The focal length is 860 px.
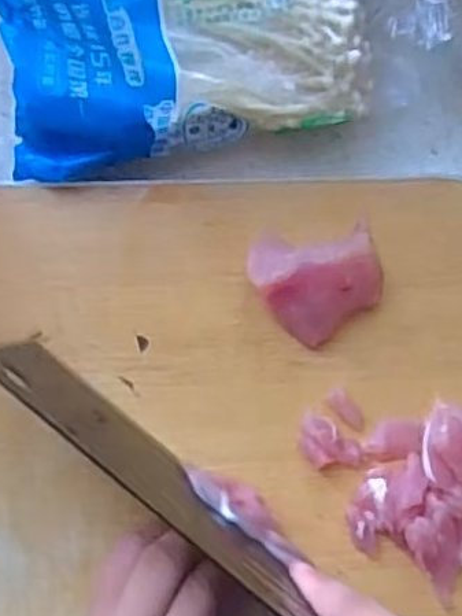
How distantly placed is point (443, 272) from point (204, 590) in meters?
0.177

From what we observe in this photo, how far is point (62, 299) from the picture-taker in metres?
0.393

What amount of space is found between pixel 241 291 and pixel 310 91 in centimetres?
9.4

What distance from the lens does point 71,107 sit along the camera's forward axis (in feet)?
1.205

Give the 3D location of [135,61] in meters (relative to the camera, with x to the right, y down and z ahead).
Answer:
(-0.041, -0.105, 0.364)

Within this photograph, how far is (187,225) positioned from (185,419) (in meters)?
0.088

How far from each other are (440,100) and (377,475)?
0.180m

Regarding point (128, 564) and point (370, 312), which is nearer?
point (128, 564)

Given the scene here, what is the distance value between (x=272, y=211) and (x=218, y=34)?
0.081 m

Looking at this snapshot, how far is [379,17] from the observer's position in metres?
0.397

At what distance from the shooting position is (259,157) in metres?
0.410

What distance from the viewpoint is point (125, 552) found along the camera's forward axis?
352mm

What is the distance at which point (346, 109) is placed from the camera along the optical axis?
382 millimetres

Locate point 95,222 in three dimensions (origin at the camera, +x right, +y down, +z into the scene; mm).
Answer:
(-62, -39, 395)

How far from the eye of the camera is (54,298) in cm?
39.3

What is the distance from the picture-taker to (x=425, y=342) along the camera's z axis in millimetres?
395

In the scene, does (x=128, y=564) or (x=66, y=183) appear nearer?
(x=128, y=564)

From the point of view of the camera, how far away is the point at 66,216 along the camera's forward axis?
39.5 cm

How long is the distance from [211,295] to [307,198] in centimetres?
6.3

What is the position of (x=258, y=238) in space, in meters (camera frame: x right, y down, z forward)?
(0.013, -0.032, 0.392)

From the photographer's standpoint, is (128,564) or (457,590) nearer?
(128,564)
